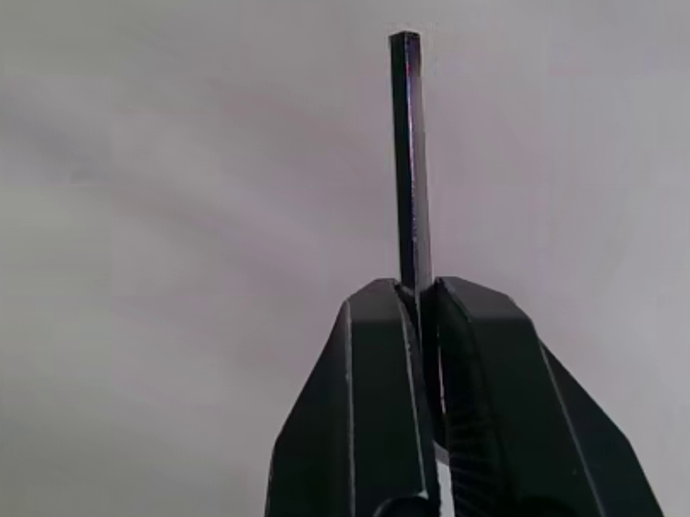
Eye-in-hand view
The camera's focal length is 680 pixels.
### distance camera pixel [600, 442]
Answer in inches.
2.6 inches or so.

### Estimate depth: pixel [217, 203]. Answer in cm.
That's 14.9 centimetres.

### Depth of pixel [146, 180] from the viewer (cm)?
About 14.3 centimetres from the camera.

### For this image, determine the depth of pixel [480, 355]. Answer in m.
Maybe 0.071 metres.

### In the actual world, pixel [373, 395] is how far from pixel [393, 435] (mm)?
I get 5 millimetres.

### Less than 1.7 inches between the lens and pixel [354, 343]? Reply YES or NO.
NO

